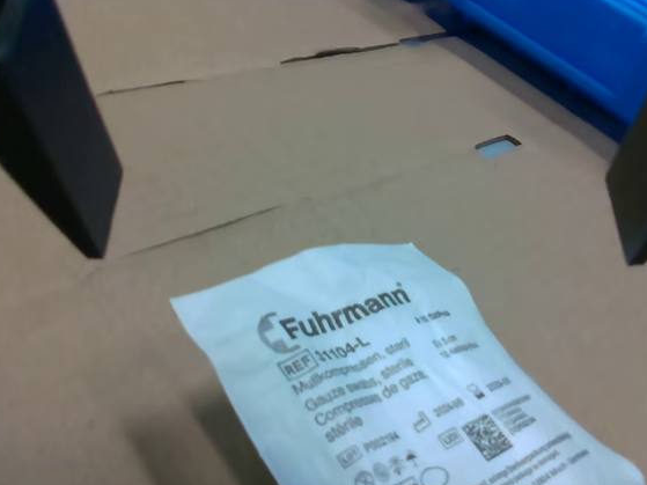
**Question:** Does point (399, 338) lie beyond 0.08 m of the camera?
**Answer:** Yes.

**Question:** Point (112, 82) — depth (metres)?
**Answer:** ~0.257 m.

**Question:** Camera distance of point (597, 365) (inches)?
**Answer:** ~8.5 in.

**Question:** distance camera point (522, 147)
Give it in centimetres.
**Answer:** ~30.5 cm.

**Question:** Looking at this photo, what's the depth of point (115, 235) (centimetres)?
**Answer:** ~20.1 cm.

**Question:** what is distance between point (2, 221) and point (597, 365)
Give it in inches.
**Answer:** ~6.9 in.

